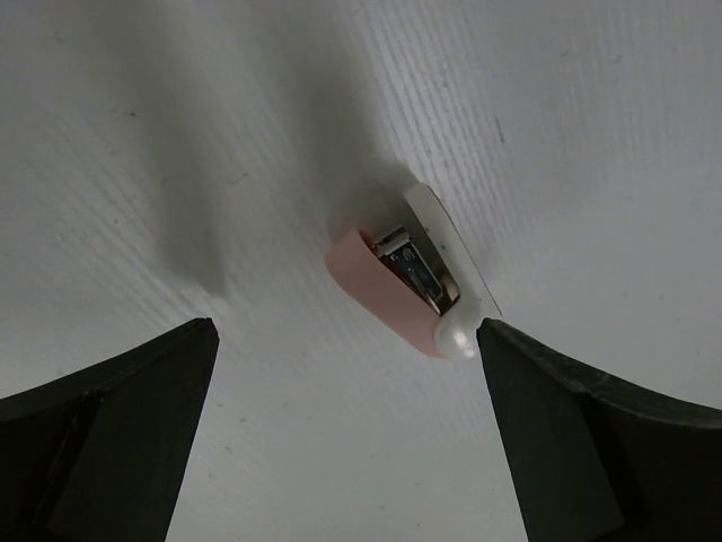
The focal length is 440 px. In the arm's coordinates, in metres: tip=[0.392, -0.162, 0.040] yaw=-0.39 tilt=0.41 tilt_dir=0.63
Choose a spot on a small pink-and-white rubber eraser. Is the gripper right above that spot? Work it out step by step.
Small pink-and-white rubber eraser: pixel (389, 291)
Spot straight below the gripper: (336, 292)
Offset right in the picture ≈ 0.014 m
Offset up in the picture ≈ 0.012 m
Picture right, in the arm's axes = (cos(yaw), sin(yaw)) = (cos(-0.39), sin(-0.39)) = (0.925, -0.380)
Picture up, in the arm's axes = (-sin(yaw), cos(yaw)) = (0.380, 0.925)
Move = offset right × picture right + offset up × picture up = 0.014 × (0.925, -0.380) + 0.012 × (0.380, 0.925) = (0.018, 0.006) m
Goal = tip + move = (0.392, -0.162) + (0.018, 0.006) = (0.410, -0.156) m
Distance to move = √(0.018² + 0.006²) = 0.019 m
Lined up (within 0.02 m)? 0.019 < 0.02, so yes
